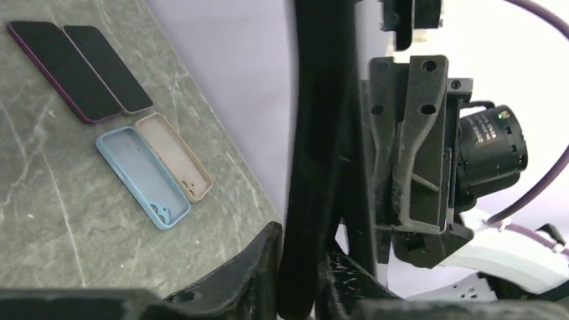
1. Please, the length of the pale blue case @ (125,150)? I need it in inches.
close to 6.1 in
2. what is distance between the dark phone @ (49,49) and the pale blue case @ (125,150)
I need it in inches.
Around 6.1 in, point to point.
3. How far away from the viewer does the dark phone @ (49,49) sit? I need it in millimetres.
About 462 mm from the camera.
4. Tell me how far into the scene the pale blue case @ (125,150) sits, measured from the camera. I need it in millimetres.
501 mm.
